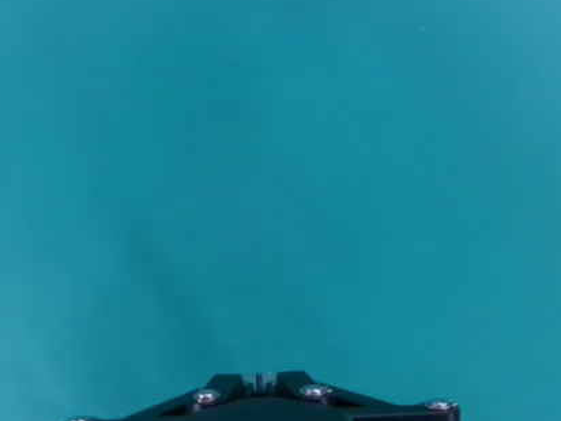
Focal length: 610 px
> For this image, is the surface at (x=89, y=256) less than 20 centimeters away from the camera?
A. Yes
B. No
B. No
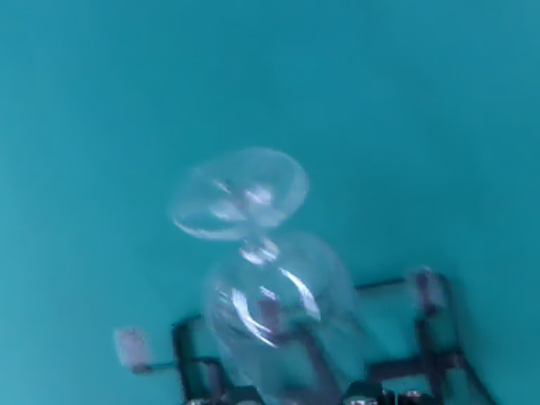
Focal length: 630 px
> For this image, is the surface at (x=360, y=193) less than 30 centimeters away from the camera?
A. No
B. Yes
A. No
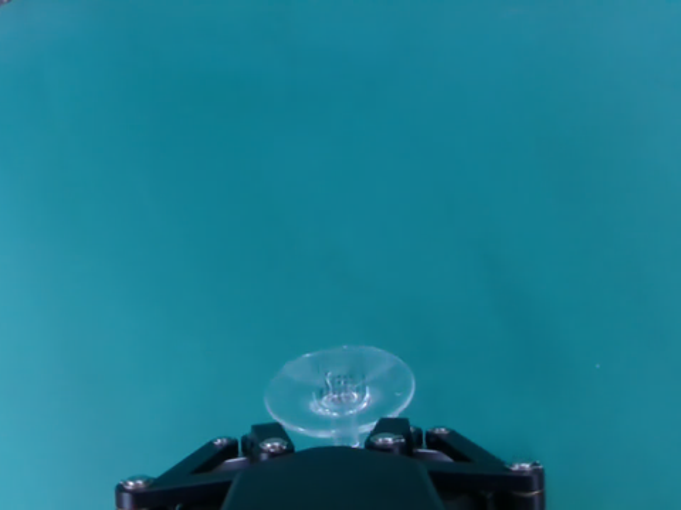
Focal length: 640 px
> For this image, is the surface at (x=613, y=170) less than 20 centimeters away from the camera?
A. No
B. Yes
A. No
